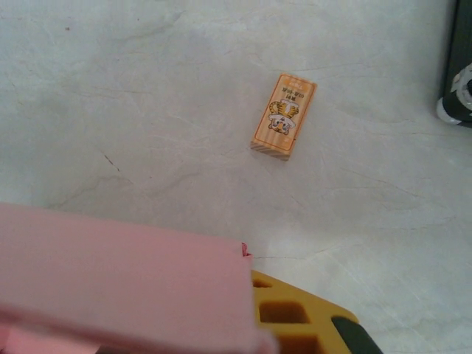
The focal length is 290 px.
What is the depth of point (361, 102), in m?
0.22
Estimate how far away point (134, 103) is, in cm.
22.7
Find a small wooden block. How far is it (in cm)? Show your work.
Location: (277, 132)
Edge pixels: (268, 154), (299, 77)
Size in pixels = √((299 - 268)² + (154 - 77)²) = 83 px
Physical size ≈ 6.2 cm
Depth = focal length × physical size / size in pixels = 290 × 6.2 / 83 = 21.7 cm
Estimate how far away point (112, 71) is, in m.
0.23
